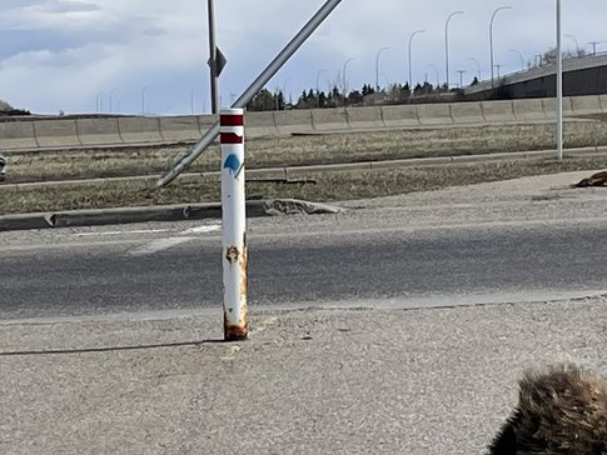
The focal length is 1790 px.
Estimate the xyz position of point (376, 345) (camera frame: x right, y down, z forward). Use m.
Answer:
(0.39, 0.64, 9.73)

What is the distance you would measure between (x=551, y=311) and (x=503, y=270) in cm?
234

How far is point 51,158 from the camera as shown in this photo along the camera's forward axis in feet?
136

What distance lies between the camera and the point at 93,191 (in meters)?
21.6

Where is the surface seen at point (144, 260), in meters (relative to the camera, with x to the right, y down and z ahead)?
(-1.31, 0.27, 14.86)

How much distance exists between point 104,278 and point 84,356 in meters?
3.96

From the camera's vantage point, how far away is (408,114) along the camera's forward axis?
58206 millimetres

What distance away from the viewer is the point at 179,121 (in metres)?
53.0

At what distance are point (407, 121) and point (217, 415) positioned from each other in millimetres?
49920

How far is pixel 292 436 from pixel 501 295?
179 inches

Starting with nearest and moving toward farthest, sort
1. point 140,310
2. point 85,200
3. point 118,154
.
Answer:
1. point 140,310
2. point 85,200
3. point 118,154

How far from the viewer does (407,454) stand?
23.2 feet

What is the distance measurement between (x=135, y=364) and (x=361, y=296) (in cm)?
282

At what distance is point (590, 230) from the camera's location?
49.4 feet

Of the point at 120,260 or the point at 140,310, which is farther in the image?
the point at 120,260

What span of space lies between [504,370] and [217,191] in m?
11.5

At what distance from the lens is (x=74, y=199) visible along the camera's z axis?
20.7 meters

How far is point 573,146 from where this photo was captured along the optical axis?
112ft

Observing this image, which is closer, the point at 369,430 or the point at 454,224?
the point at 369,430

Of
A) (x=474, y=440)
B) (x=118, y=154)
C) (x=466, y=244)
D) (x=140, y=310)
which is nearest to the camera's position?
(x=474, y=440)

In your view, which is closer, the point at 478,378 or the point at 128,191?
the point at 478,378

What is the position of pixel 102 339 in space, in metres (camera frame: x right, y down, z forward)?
(-1.19, 0.66, 10.65)

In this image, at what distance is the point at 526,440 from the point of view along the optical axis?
6209 millimetres
